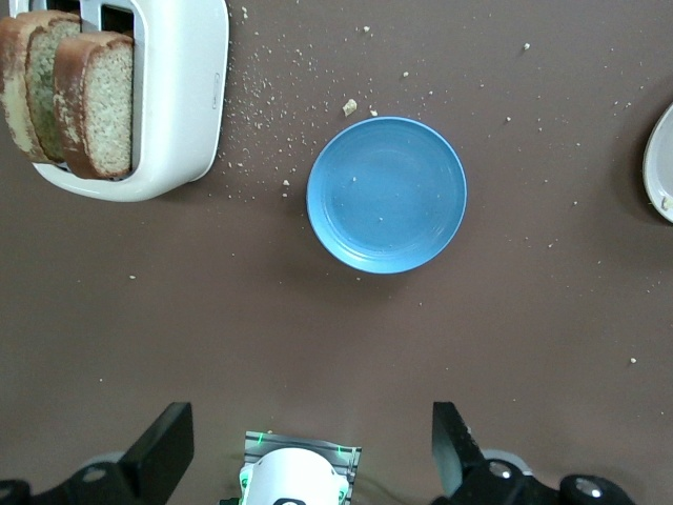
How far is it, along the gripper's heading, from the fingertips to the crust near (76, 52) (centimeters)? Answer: 11.9 centimeters
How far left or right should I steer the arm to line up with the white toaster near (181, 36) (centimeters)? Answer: 12.2 centimeters to the left
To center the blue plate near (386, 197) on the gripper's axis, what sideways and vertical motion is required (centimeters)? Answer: 6.9 centimeters to the right / 10.7 centimeters up
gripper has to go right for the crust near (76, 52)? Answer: no
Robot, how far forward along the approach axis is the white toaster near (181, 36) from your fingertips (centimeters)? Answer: 19.3 centimeters
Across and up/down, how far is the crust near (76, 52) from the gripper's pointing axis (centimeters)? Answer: 16.4 centimeters to the left / 18.8 centimeters up
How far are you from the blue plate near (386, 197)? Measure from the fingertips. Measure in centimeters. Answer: 39.0 centimeters
